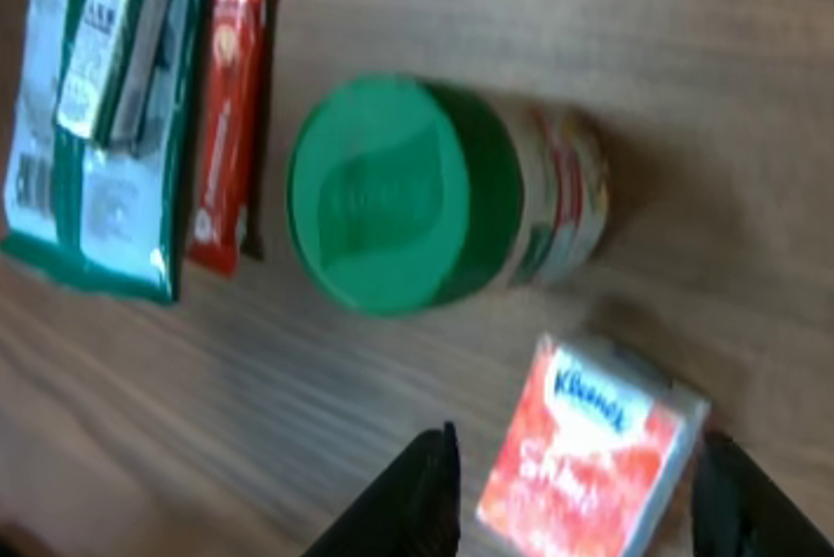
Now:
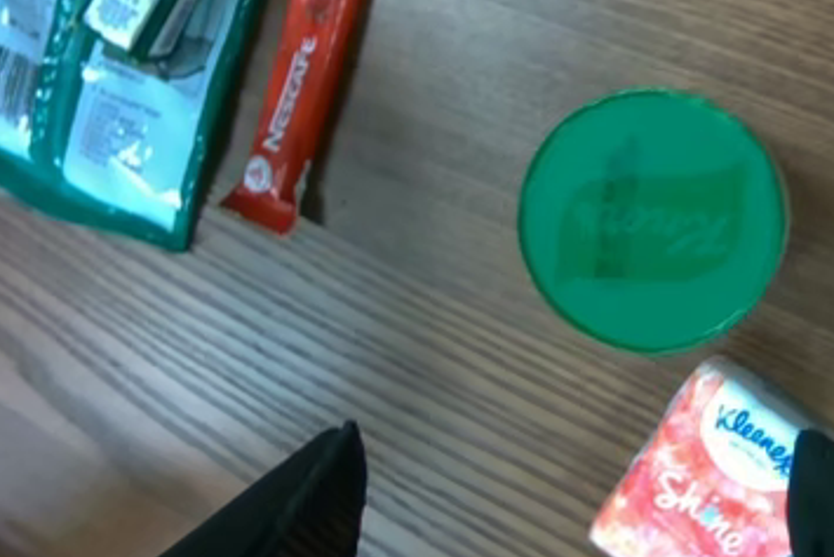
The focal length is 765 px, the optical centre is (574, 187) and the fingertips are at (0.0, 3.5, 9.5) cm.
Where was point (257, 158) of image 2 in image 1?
[201, 211]
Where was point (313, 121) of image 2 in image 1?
[238, 171]
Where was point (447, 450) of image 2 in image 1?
[377, 450]
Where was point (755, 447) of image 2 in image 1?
[591, 406]
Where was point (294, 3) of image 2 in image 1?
[213, 74]
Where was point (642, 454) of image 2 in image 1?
[510, 429]
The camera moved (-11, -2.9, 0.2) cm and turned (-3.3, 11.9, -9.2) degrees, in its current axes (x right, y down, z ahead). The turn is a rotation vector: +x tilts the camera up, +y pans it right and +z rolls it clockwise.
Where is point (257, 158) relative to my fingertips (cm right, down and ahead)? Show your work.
Same point in image 1: (201, 211)
Lens distortion: small
Corrected for the turn = (201, 211) rotated by (3.3, -11.9, 9.2) degrees = (-17, 85)
Parallax in x = -17 - 257 = -274 px
Pixels from centre = -17 - 574 = -591 px
Depth = (focal length * move right - pixels from centre * move ahead) / parallax = (765 * (-11) - (-591) * 0.2) / (-274) = (-8415 - (-118.2)) / (-274) = -8296.8 / (-274) = 30.3 cm
Right of the camera ~ -12.7 cm
Down from the camera ~ -1.1 cm
From the fingertips = (right, down, depth) - fingertips = (-12.7, -1.1, 30.3) - (0.0, 3.5, 9.5) = (-12.7, -4.6, 20.8) cm
If I closed now, would that point be between the fingertips? no
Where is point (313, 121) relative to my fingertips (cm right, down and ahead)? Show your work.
Same point in image 1: (238, 171)
Lens distortion: small
Corrected for the turn = (238, 171) rotated by (3.3, -11.9, 9.2) degrees = (36, 48)
Parallax in x = 36 - 313 = -277 px
Pixels from centre = 36 - 574 = -538 px
Depth = (focal length * move right - pixels from centre * move ahead) / parallax = (765 * (-11) - (-538) * 0.2) / (-277) = (-8415 - (-107.6)) / (-277) = -8307.4 / (-277) = 30.0 cm
Right of the camera = (x - centre x) * depth / focal length = (313 - 574) * 30.0 / 765 = -10.2 cm
Down from the camera = (y - centre y) * depth / focal length = (121 - 187) * 30.0 / 765 = -2.6 cm
From the fingertips = (right, down, depth) - fingertips = (-10.2, -2.6, 30.0) - (0.0, 3.5, 9.5) = (-10.2, -6.1, 20.5) cm
If I closed now, would that point be between the fingertips? no
